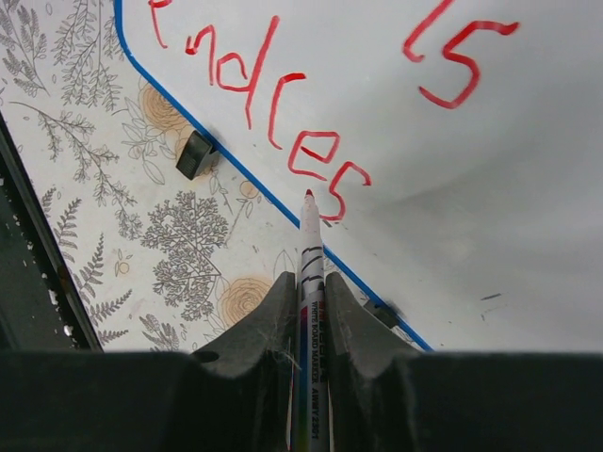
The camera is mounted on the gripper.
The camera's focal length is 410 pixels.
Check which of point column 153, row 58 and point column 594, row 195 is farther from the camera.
point column 153, row 58
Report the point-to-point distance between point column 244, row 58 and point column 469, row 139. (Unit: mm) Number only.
110
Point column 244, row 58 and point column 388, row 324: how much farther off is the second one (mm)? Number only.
32
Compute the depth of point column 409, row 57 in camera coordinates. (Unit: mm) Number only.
142
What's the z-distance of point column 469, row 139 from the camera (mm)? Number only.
145
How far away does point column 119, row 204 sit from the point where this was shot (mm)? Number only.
279
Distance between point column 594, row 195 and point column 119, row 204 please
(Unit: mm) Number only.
265
